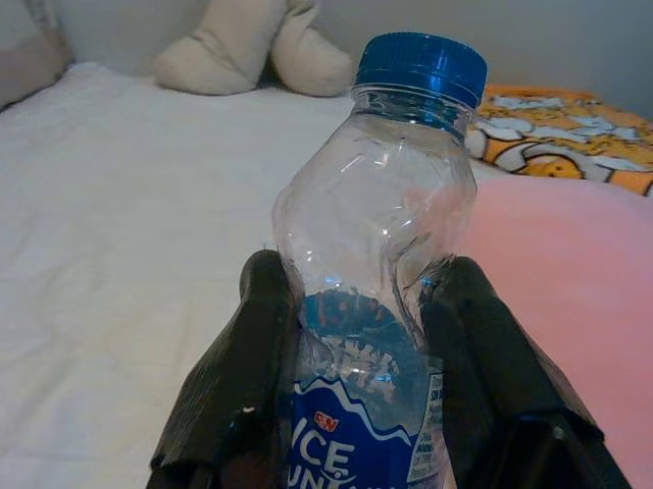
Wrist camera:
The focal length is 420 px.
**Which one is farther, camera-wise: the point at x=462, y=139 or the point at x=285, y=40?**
The point at x=285, y=40

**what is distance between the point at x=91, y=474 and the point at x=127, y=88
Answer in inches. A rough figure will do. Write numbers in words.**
Thirty-five inches

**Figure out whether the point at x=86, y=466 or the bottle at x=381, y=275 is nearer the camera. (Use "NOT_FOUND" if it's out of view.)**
The bottle at x=381, y=275

